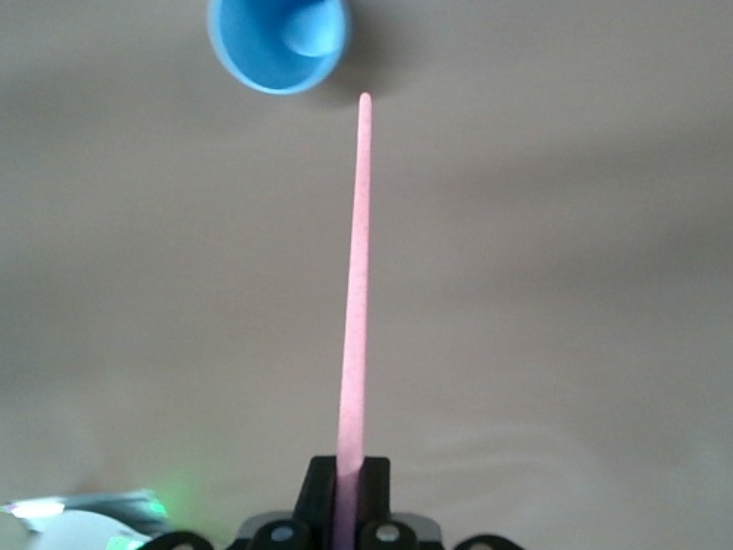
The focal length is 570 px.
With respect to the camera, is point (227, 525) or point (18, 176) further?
point (227, 525)

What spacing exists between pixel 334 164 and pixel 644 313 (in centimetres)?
31.1

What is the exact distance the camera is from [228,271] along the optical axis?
1.774 feet

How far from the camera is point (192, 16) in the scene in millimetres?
450

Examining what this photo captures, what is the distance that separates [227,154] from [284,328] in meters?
0.174

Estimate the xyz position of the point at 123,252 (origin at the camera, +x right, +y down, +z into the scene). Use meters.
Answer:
(-0.230, -0.021, 0.546)

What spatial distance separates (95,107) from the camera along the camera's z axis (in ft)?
1.608

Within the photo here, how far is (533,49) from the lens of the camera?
42.7cm

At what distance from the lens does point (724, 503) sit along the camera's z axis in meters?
0.586

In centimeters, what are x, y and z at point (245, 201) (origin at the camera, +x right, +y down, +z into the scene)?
(-10.7, -6.5, 50.8)

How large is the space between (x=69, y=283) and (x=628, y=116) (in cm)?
53.3

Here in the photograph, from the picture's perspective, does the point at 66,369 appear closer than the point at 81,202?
No

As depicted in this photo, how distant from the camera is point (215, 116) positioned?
0.480m

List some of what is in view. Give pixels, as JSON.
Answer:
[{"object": "chopstick", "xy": [354, 285]}]

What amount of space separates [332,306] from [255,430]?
18.4 centimetres

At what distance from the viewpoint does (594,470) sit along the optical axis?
1.929 ft

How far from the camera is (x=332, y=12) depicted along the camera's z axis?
436mm

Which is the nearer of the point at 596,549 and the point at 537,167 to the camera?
the point at 537,167
